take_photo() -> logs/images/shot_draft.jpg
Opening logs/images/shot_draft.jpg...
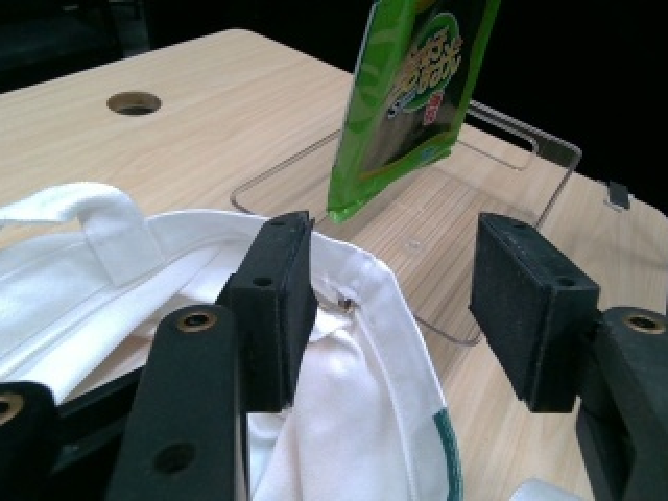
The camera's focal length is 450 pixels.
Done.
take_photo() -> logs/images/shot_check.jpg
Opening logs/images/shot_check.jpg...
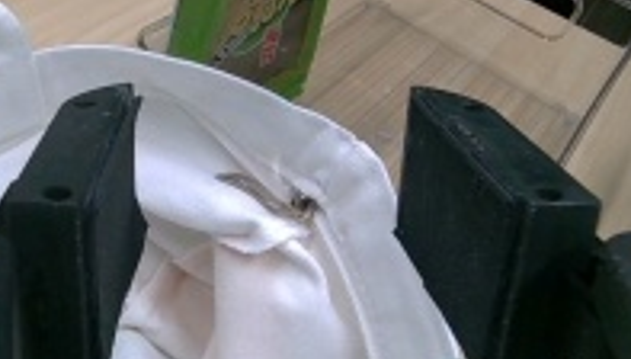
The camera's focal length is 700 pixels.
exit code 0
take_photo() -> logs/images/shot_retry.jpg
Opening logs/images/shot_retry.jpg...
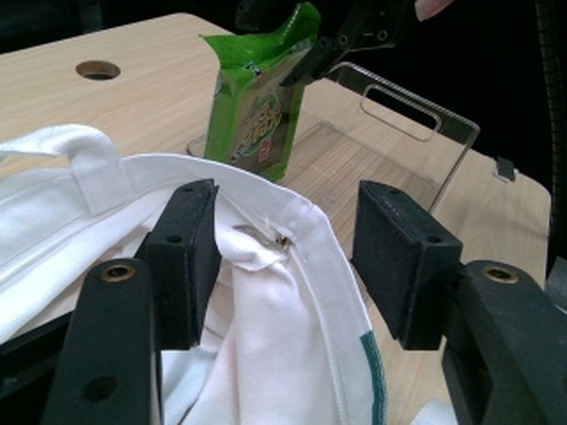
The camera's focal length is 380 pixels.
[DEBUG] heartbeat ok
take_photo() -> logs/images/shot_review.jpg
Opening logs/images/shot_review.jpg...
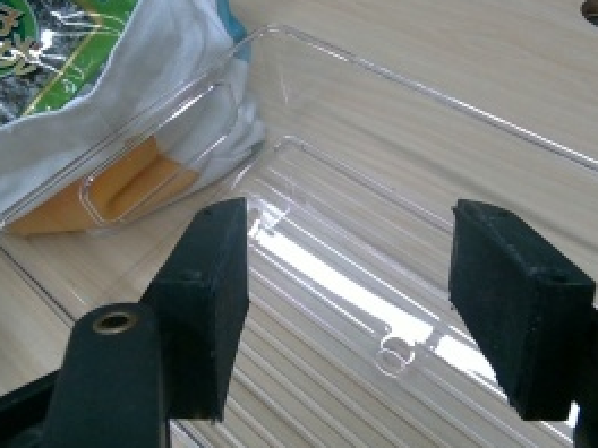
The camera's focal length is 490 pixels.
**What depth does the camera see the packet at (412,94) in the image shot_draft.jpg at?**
230 mm.

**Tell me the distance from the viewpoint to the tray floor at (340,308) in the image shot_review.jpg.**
231 mm.

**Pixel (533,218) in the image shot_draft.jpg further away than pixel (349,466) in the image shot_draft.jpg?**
Yes.

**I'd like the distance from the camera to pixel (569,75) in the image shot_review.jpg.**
308 mm.

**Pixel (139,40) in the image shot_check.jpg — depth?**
379 mm.

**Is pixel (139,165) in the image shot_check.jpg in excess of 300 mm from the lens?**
No.

